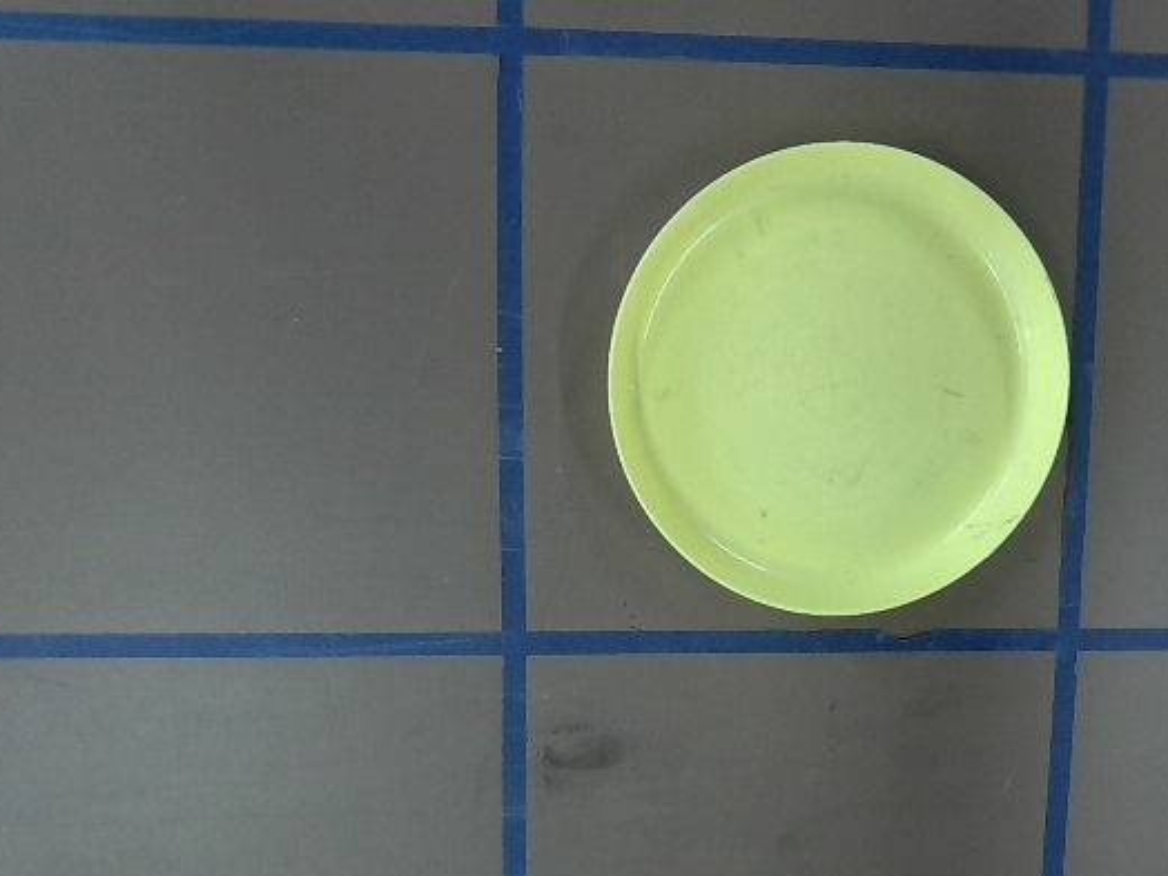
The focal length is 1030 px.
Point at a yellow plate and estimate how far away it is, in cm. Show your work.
Position in the image: (841, 335)
Endpoints: (838, 143), (838, 614)
Size in pixels = 614 − 143 = 471 px
Real size ≈ 18.8 cm
Depth = focal length × real size ÷ size in pixels = 1030 × 18.8 ÷ 471 = 41.1 cm
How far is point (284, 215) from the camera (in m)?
0.40
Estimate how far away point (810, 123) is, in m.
0.41
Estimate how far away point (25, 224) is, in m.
0.40
